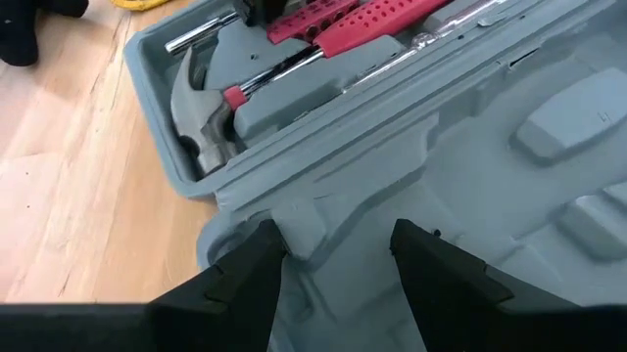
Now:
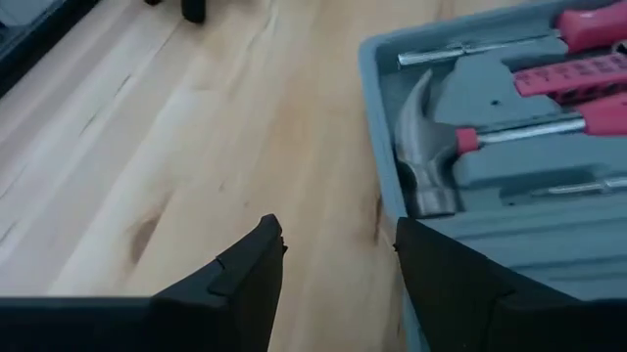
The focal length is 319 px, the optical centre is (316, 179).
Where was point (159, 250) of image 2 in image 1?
out of view
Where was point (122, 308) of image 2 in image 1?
on the gripper
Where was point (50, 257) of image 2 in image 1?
out of view
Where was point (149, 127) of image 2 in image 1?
out of view
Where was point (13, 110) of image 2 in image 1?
out of view
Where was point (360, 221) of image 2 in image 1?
hidden
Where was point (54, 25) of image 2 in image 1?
out of view
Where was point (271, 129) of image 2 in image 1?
[119, 193]
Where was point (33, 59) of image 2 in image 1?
out of view
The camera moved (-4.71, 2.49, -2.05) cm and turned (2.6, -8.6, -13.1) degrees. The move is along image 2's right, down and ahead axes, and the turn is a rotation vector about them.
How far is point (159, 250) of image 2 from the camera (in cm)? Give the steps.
Same point in image 1: out of view, so can't triangulate
Depth ≈ 15.9 cm
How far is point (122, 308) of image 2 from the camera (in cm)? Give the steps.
Same point in image 1: it moves with the camera, so can't triangulate
Depth ≈ 3.4 cm
